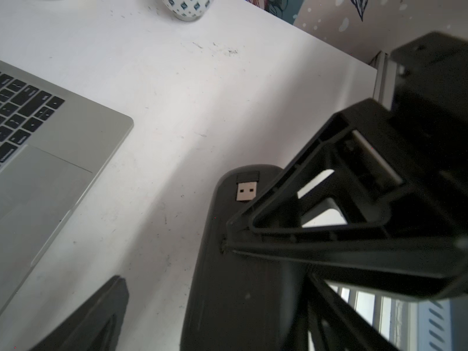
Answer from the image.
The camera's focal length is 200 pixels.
The remaining forward travel before the fingers are even with the laptop is 16 cm.
Taken left-right from the claw, the laptop is located 22 cm to the left.
